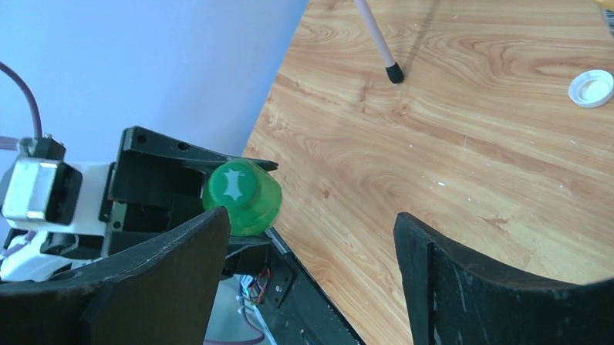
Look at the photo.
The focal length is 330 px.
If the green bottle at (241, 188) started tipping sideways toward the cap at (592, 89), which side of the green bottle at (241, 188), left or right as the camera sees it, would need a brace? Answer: right
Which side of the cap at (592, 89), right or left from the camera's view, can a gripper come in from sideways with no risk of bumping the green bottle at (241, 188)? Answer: right
